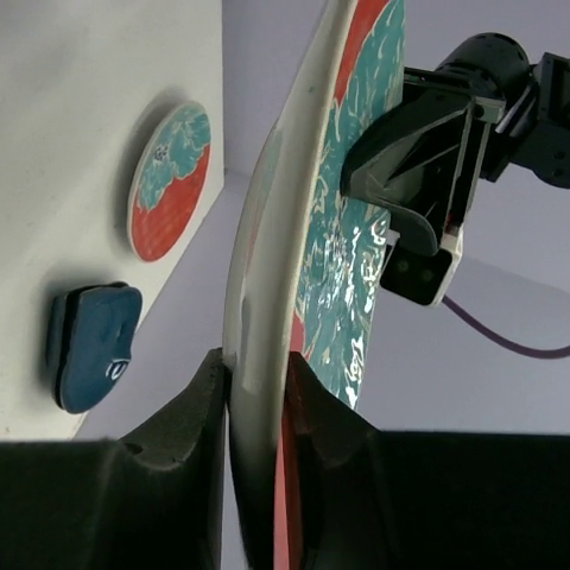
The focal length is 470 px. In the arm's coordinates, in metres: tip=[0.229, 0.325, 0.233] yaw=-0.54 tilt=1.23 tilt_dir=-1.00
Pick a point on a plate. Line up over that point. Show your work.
Plate: pixel (348, 261)
Going straight down, the gripper lands: left of the image
Error right in the image ≈ 0.067 m
Error up in the image ≈ -0.058 m
Image right, in the arm's axes = (cos(yaw), sin(yaw)) = (cos(-0.54), sin(-0.54)) = (0.858, -0.514)
Image up, in the arm's axes = (-sin(yaw), cos(yaw)) = (0.514, 0.858)
Move = error right · image right + error up · image up = 0.067 · (0.858, -0.514) + (-0.058) · (0.514, 0.858) = (0.028, -0.084) m
Target = tip + move = (0.229, 0.325) + (0.028, -0.084) = (0.257, 0.241) m
Distance to move = √(0.028² + (-0.084)²) = 0.089 m
Lined up before the move (within 0.02 m)? 0.089 ≥ 0.02, so no
